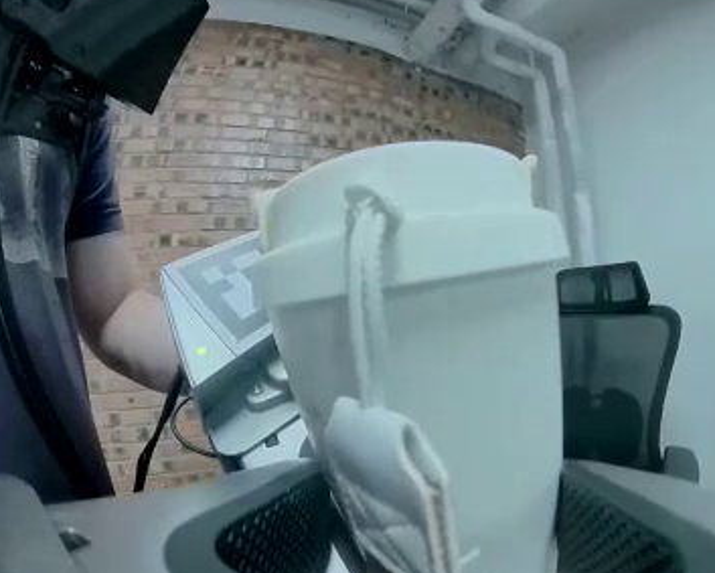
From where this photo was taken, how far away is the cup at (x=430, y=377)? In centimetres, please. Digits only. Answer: 5
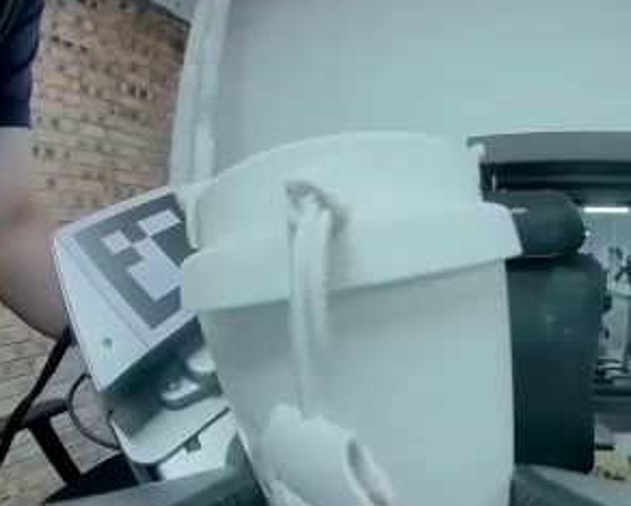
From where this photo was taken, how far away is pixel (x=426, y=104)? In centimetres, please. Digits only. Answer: 99
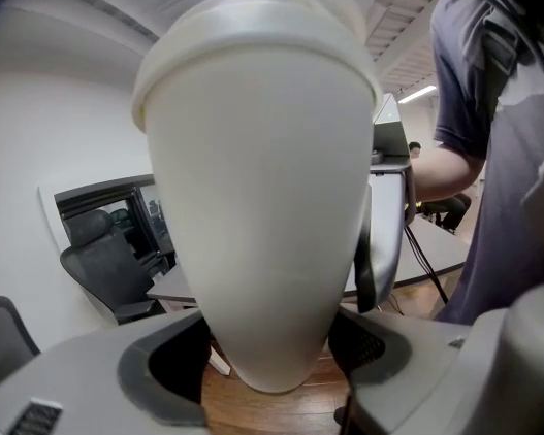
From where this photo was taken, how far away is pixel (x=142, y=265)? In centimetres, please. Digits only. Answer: 133
